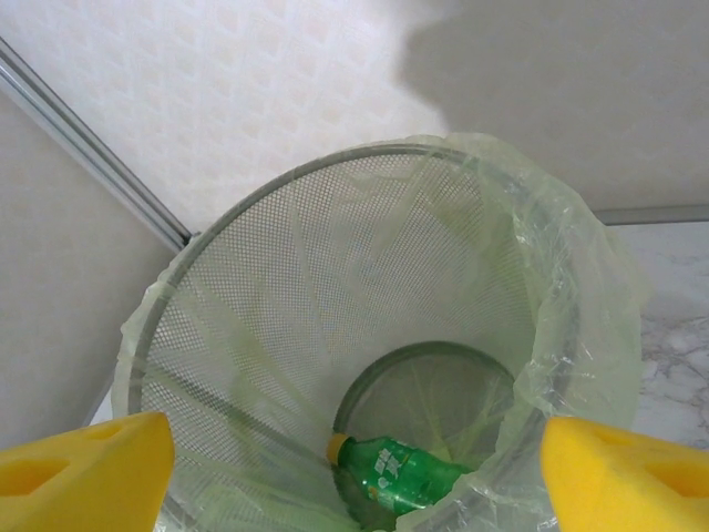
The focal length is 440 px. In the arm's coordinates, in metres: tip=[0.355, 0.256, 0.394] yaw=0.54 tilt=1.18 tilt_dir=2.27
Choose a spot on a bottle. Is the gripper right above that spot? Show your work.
Bottle: pixel (402, 477)
Where the gripper would land: (449, 525)
Offset right in the picture ~ -0.078 m
Offset up in the picture ~ 0.083 m
Picture right, in the arm's axes = (cos(yaw), sin(yaw)) = (cos(0.54), sin(0.54)) = (0.858, 0.514)
Picture up, in the arm's axes = (-sin(yaw), cos(yaw)) = (-0.514, 0.858)
Move = offset right * picture right + offset up * picture up = -0.078 * (0.858, 0.514) + 0.083 * (-0.514, 0.858) = (-0.110, 0.031) m
Goal = tip + move = (0.355, 0.256) + (-0.110, 0.031) = (0.245, 0.287) m
Length of the move = sqrt((-0.110)**2 + 0.031**2) = 0.114 m
Lined up (within 0.02 m)? 0.114 >= 0.02, so no
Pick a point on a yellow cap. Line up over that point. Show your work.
Yellow cap: pixel (338, 438)
Where the gripper would land: (449, 525)
Offset right in the picture ~ -0.152 m
Offset up in the picture ~ 0.134 m
Picture right, in the arm's axes = (cos(yaw), sin(yaw)) = (cos(0.54), sin(0.54)) = (0.858, 0.514)
Picture up, in the arm's axes = (-sin(yaw), cos(yaw)) = (-0.514, 0.858)
Move = offset right * picture right + offset up * picture up = -0.152 * (0.858, 0.514) + 0.134 * (-0.514, 0.858) = (-0.199, 0.037) m
Goal = tip + move = (0.355, 0.256) + (-0.199, 0.037) = (0.156, 0.293) m
Length of the move = sqrt((-0.199)**2 + 0.037**2) = 0.202 m
Lined up before moving (within 0.02 m)? 0.202 >= 0.02, so no
